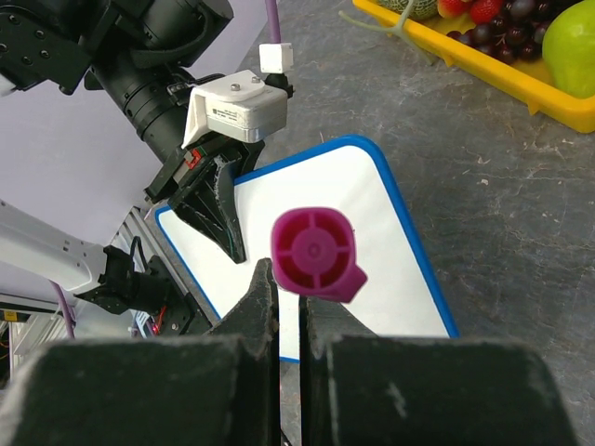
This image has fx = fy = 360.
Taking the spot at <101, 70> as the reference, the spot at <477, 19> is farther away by one hundred twenty-five millimetres.
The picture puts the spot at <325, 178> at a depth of two hundred forty-three millimetres.
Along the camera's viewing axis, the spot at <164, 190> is three hundred three millimetres out.
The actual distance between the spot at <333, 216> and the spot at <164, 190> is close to two hundred fifty-four millimetres.
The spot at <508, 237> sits three hundred thirty-seven millimetres from the camera.
